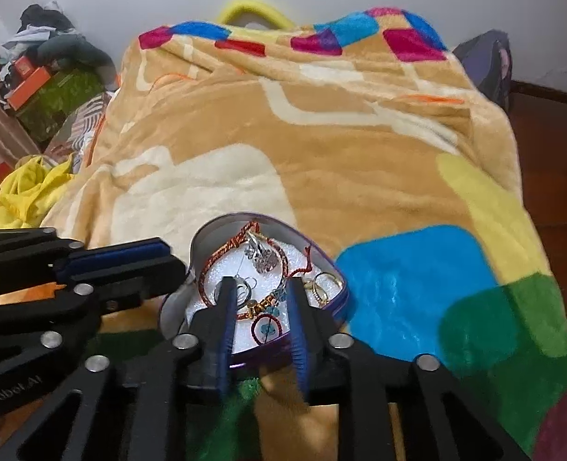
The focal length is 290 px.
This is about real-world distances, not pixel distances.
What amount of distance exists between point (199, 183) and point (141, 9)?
4.751 feet

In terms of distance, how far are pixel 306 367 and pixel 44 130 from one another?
1883mm

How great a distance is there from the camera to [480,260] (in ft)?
0.513

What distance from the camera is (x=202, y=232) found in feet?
0.588

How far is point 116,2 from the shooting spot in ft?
3.088

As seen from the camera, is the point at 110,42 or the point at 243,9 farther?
the point at 110,42

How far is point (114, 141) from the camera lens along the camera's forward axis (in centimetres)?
46.1

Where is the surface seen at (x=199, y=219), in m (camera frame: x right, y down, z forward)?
(-0.069, -0.008, 0.228)

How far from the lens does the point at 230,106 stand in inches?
10.90

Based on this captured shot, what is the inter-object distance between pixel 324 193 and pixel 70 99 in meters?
1.685

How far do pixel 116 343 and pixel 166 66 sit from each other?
0.539 meters

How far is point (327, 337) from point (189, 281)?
0.101 m

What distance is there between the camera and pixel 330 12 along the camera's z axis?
3.237 feet

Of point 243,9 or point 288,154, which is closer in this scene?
point 288,154

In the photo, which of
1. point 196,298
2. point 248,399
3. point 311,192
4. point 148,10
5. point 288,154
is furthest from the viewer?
point 148,10

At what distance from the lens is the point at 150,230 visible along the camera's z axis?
232 mm

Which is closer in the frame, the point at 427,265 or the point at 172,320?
the point at 172,320

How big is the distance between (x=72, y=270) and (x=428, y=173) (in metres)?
0.239

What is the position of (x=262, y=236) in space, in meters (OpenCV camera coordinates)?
(-0.013, 0.004, 0.183)

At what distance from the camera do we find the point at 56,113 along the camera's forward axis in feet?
3.550

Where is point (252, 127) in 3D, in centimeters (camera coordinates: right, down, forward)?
(-2.9, -9.7, 25.9)

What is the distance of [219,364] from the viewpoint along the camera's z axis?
0.239 ft

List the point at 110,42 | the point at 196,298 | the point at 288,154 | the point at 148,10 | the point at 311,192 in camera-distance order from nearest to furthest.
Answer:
1. the point at 196,298
2. the point at 311,192
3. the point at 288,154
4. the point at 148,10
5. the point at 110,42
